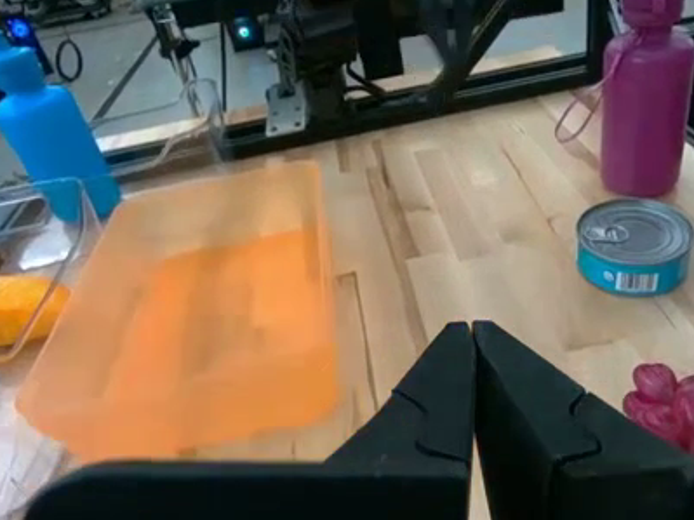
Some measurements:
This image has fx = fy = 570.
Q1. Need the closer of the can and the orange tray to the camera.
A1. The can is in front.

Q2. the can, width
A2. Somewhere near 7.8 cm.

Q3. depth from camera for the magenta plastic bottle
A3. 45.1 cm, roughly.

